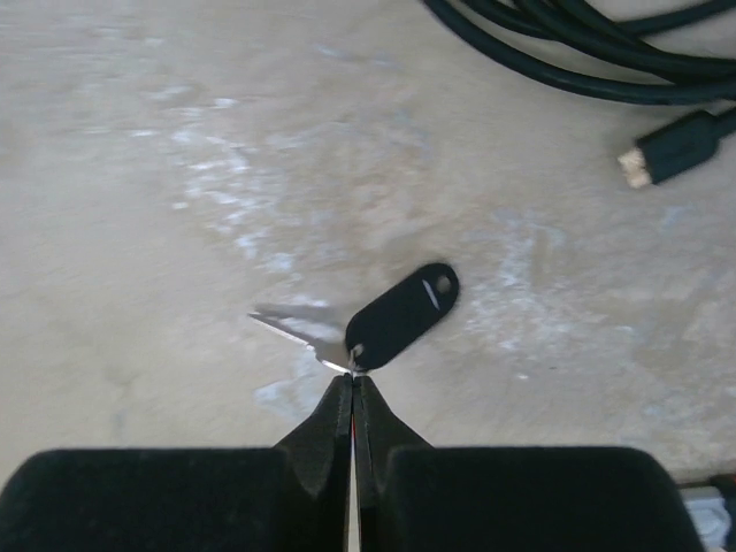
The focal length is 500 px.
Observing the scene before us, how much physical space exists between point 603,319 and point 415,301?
6.8 cm

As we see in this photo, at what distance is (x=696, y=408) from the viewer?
0.189 meters

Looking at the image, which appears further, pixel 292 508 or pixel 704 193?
pixel 704 193

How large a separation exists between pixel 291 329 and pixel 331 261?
3.3cm

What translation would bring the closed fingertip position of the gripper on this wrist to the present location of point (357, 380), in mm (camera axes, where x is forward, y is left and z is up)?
(-18, -1, 1)

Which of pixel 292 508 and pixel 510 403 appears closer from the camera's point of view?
pixel 292 508

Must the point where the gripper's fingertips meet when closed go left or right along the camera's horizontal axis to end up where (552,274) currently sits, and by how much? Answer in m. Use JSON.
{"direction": "right", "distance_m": 0.069}

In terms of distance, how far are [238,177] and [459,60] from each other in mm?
84

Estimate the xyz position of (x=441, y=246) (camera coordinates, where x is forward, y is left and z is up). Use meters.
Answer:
(0.178, -0.026, 0.010)

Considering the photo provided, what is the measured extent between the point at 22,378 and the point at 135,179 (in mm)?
111

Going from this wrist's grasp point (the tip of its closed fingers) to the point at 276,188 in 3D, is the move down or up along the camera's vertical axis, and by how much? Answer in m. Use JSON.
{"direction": "up", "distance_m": 0.059}

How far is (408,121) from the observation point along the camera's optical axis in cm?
16.5

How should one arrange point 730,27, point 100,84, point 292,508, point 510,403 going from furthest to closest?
1. point 510,403
2. point 100,84
3. point 730,27
4. point 292,508

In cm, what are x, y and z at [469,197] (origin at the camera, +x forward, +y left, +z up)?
(17.1, -3.5, 2.7)

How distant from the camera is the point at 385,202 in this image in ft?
0.573

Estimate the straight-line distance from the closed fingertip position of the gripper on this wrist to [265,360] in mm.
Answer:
64

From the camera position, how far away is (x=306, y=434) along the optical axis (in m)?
0.092

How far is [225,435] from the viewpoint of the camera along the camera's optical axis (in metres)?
0.214

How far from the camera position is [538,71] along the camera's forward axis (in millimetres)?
146

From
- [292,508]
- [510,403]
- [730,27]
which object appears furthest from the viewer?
[510,403]

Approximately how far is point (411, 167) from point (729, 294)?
0.119 meters

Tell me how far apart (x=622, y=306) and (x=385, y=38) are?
12.3cm

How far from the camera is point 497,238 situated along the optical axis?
17.5 cm

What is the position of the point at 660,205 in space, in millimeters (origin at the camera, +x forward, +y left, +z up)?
(166, -97, 23)

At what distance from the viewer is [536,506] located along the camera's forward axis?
0.031 m

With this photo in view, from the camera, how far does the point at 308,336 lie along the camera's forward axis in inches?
7.65
